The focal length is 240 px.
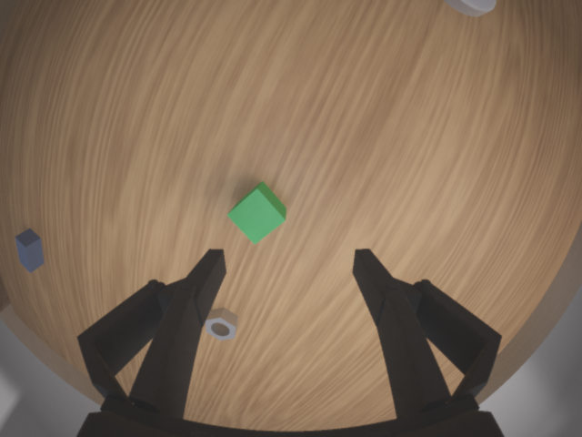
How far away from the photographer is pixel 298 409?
0.313 m

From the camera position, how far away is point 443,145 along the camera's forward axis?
0.174 metres

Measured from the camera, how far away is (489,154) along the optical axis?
173 mm

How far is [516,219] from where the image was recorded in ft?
0.645

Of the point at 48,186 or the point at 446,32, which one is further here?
the point at 48,186

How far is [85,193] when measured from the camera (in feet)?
0.620

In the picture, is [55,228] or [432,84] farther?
[55,228]

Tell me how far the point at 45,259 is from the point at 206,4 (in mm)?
406

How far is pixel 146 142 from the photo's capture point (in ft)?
0.572

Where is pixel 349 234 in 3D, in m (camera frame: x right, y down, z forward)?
(0.051, 0.014, 0.202)

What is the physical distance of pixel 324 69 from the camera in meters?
0.157

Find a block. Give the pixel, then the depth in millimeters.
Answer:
(258, 213), 164 millimeters

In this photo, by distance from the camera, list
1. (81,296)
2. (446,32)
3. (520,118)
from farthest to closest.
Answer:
(81,296) → (520,118) → (446,32)

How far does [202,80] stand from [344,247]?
0.613 ft

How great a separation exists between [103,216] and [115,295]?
0.110 meters

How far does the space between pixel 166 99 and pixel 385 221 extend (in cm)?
21.7

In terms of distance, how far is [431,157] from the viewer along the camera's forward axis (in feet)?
0.584

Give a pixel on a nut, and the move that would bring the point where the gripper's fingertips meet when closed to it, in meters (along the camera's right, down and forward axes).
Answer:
(220, 329), offset (-0.077, 0.099, 0.111)

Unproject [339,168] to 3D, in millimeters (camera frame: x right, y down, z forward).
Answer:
(39, -40, 183)
